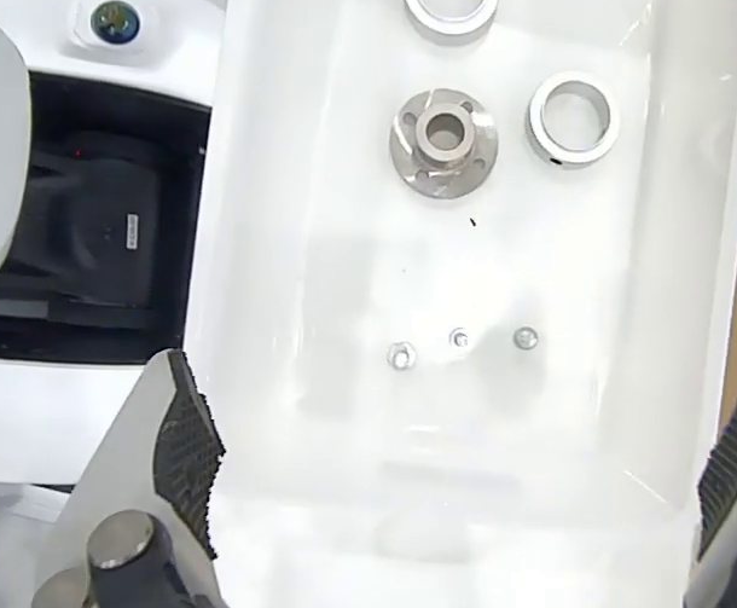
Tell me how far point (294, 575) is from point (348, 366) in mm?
113

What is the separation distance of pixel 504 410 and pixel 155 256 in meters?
0.625

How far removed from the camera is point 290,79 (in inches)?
12.52

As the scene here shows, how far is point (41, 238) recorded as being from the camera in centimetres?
74.8

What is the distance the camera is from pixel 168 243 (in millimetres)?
823

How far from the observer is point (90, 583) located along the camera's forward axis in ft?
0.269

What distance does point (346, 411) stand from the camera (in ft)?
1.027

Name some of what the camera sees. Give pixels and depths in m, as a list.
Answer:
- hub [445,142]: 0.298 m
- fasteners [458,340]: 0.307 m

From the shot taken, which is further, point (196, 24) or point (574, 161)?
point (196, 24)

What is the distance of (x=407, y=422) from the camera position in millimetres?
310

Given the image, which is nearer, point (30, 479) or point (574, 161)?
point (574, 161)

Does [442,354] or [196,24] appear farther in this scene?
[196,24]

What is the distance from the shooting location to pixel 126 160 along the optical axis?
79.0cm

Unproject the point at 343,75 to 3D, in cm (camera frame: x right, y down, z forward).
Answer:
(-1.6, -11.8, 31.6)

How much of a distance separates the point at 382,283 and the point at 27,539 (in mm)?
950

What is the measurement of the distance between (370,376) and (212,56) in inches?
20.77

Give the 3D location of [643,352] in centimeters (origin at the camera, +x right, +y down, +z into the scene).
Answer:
(14.4, 2.8, 29.6)

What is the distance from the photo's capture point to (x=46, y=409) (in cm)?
68.2
